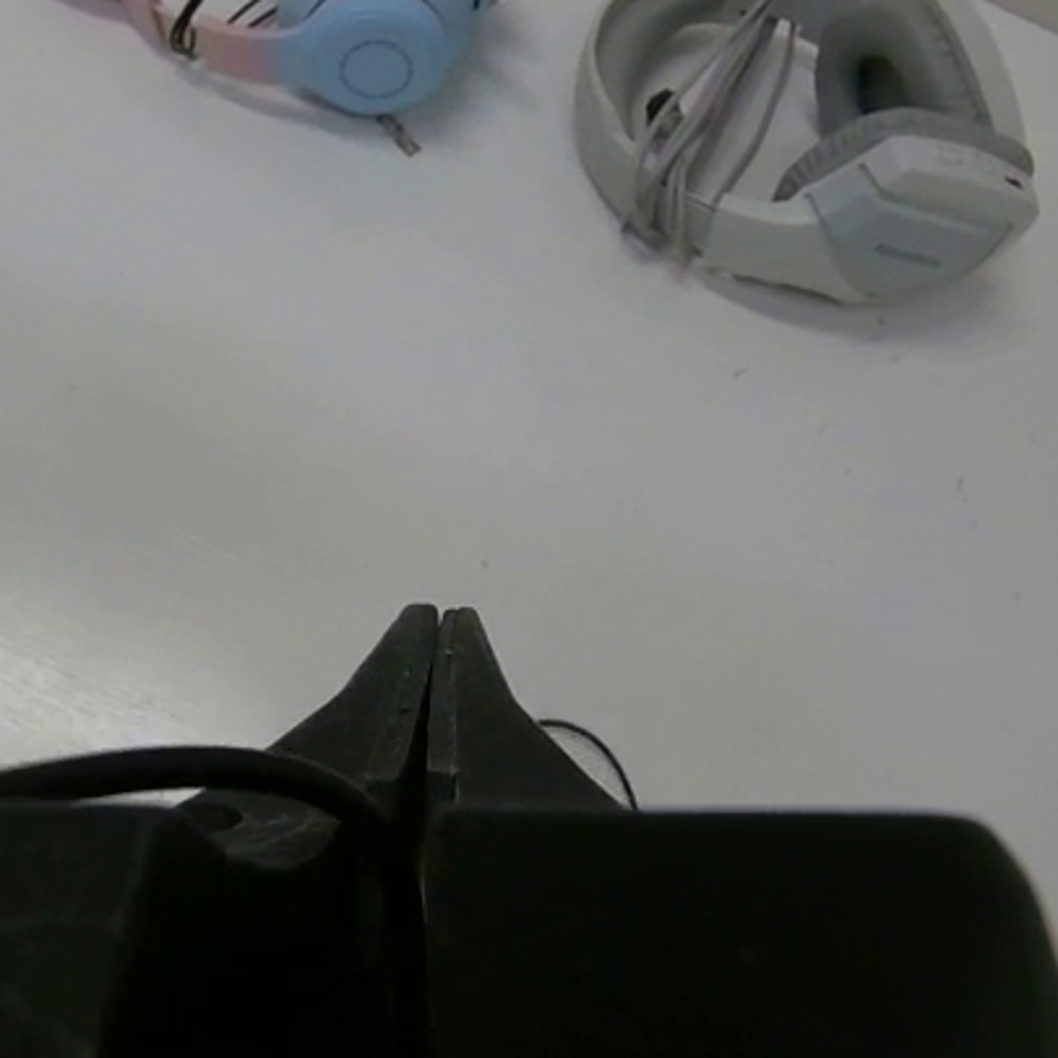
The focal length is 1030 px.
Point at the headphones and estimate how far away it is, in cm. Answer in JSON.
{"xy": [915, 188], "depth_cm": 43.3}
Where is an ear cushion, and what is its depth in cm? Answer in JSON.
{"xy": [892, 53], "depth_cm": 49.0}
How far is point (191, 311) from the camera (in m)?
0.444
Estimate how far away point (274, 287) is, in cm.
45.6
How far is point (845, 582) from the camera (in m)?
0.445
